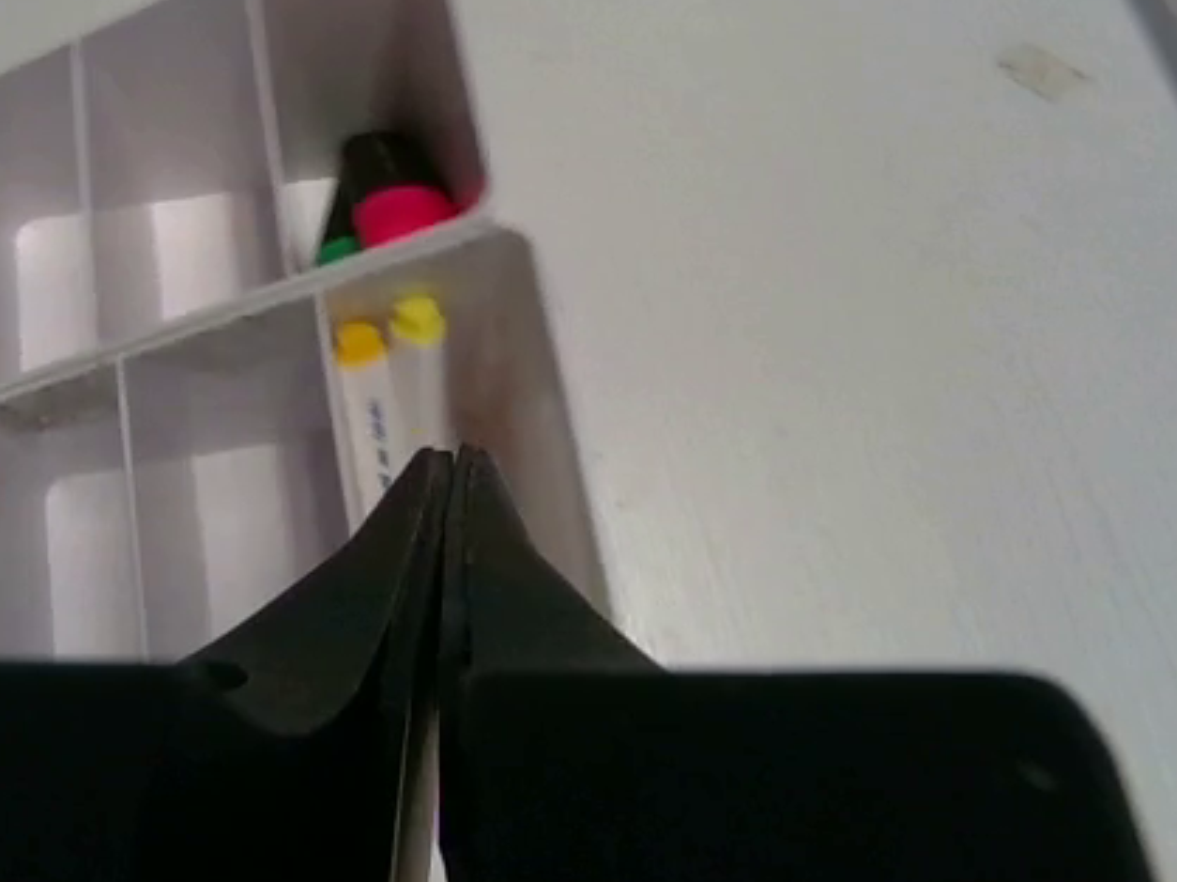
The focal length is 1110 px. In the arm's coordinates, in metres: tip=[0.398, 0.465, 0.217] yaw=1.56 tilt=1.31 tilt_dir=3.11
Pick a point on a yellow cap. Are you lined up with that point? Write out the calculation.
Yellow cap: at (418, 322)
Where the gripper would land if it went straight down: (420, 682)
Gap right in the image ≈ -0.006 m
Gap up in the image ≈ 0.070 m
Image right, in the arm's axes = (cos(yaw), sin(yaw)) = (cos(1.56), sin(1.56)) = (0.011, 1.000)
Image up, in the arm's axes = (-sin(yaw), cos(yaw)) = (-1.000, 0.011)
Move = gap right · image right + gap up · image up = -0.006 · (0.011, 1.000) + 0.070 · (-1.000, 0.011) = (-0.070, -0.005) m
New position = tip + move = (0.398, 0.465) + (-0.070, -0.005) = (0.328, 0.460) m
Length of the move = √((-0.070)² + (-0.005)²) = 0.070 m
Lined up (within 0.02 m)? 0.070 ≥ 0.02, so no
